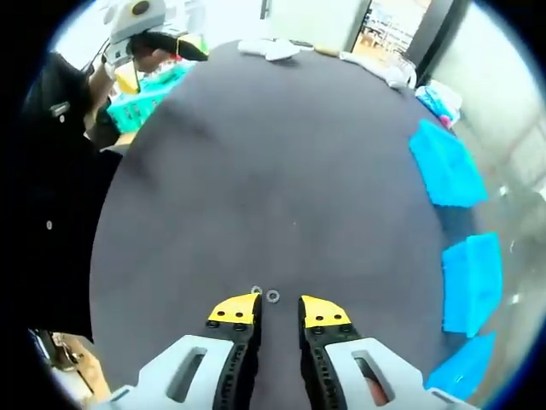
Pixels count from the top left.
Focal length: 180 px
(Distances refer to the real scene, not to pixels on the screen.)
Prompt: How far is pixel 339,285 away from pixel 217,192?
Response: 0.133m

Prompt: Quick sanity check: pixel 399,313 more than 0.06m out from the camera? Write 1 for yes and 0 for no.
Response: 1

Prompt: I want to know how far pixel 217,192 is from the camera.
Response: 0.154m

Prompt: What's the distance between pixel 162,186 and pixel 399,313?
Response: 0.266m

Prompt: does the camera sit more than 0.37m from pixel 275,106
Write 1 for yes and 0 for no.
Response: 0

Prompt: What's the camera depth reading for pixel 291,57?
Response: 0.289m

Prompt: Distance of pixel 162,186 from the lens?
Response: 0.149m

